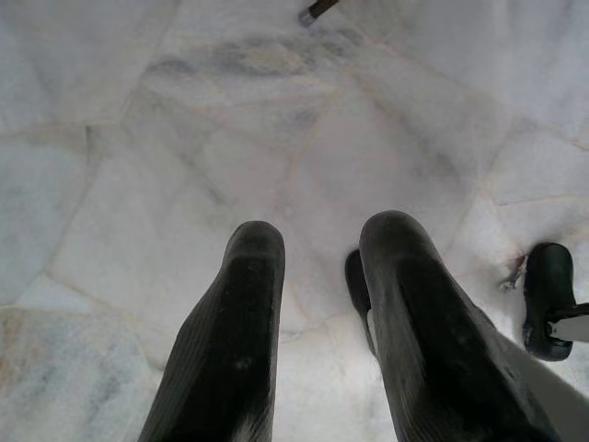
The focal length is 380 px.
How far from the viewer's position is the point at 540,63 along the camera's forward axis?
63.0 centimetres

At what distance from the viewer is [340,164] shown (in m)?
0.635

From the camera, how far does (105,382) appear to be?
648 mm

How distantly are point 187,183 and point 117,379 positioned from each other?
1.192 feet

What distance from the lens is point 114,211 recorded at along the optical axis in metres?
0.653

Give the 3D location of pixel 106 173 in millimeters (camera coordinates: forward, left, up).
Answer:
(655, 337, 86)

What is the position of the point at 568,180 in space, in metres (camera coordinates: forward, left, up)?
(0.625, -0.458, 0.070)

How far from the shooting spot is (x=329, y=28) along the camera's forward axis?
639 millimetres

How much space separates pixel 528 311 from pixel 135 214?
0.687 m

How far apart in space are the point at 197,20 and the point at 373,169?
40.5cm

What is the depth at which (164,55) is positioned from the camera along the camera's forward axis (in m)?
0.652

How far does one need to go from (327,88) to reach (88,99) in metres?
0.423

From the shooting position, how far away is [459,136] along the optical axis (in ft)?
2.069

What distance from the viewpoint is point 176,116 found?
64.9cm

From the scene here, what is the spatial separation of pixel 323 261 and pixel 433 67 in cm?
38.1

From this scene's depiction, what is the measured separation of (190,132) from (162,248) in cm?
20.8

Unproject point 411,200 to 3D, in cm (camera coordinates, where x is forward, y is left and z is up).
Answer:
(63.1, -19.4, 3.7)

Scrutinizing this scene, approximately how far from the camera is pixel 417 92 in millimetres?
633
